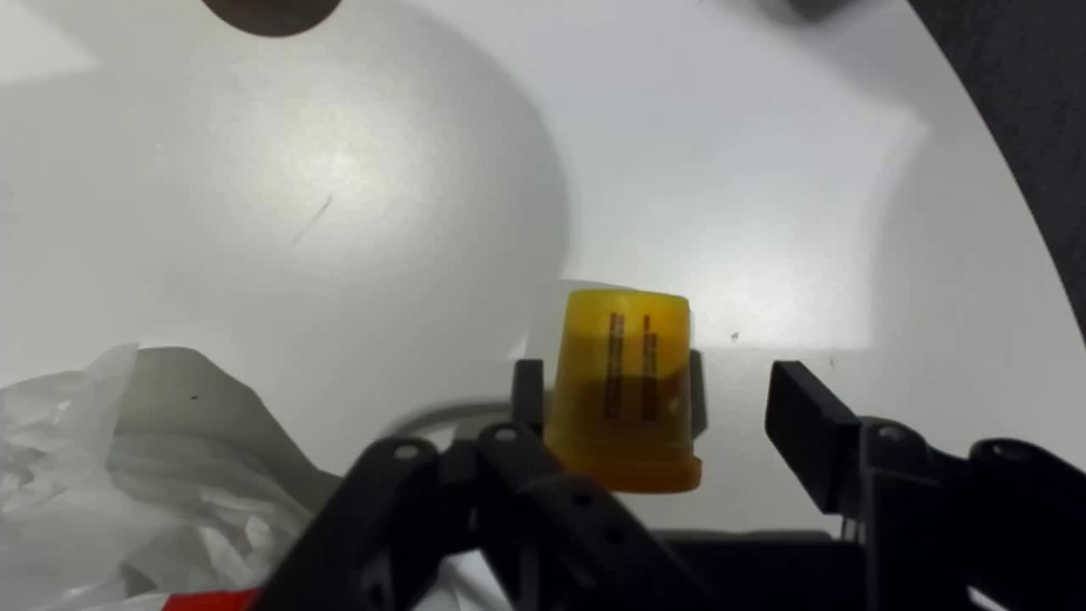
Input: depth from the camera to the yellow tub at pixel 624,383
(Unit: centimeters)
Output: 16.8 cm.
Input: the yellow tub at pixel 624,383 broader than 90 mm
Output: no
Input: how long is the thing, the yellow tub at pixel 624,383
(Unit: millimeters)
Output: It's about 56 mm long.
